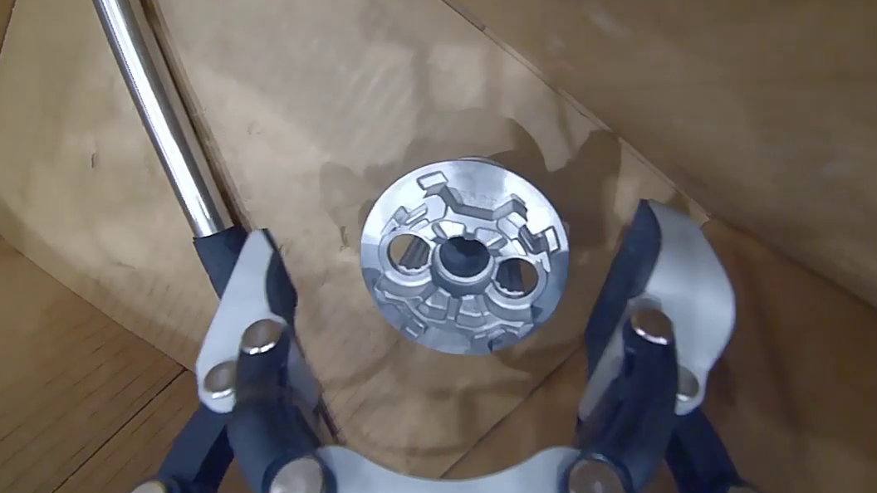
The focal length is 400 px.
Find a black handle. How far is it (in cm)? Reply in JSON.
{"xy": [218, 261], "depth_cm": 16.8}
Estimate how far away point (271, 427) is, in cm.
6.6
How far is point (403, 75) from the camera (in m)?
0.156
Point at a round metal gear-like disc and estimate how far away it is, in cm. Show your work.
Pixel: (462, 279)
Opposite edges: (374, 302), (555, 211)
Size in the image = √((555 − 374)² + (302 − 211)²) = 203 px
True size ≈ 5.7 cm
Depth = focal length × true size ÷ size in the image = 400 × 5.7 ÷ 203 = 11.2 cm
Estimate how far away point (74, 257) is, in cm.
19.4
